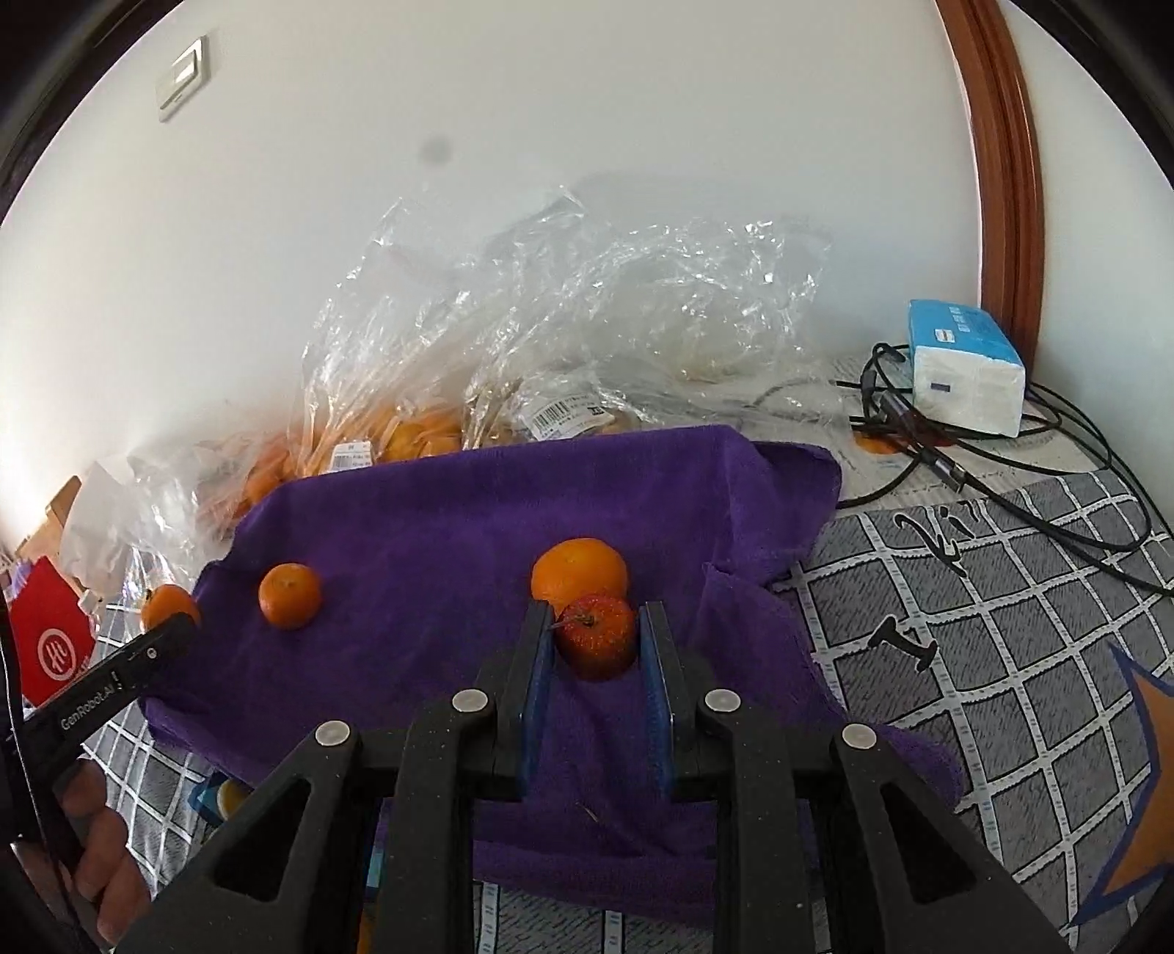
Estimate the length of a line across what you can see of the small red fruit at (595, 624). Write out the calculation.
Actual size ≈ 2.3 cm
Edge pixels: (595, 594), (595, 680)
Apparent size = 680 − 594 = 86 px
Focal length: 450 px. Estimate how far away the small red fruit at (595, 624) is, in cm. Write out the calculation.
Distance = focal length × actual size / apparent size = 450 × 2.3 / 86 = 12.0 cm
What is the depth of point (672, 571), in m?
0.202
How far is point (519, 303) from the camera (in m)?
0.315
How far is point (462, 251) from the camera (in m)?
0.315
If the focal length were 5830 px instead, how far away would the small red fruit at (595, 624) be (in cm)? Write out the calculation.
Distance = focal length × actual size / apparent size = 5830 × 2.3 / 86 = 155.9 cm
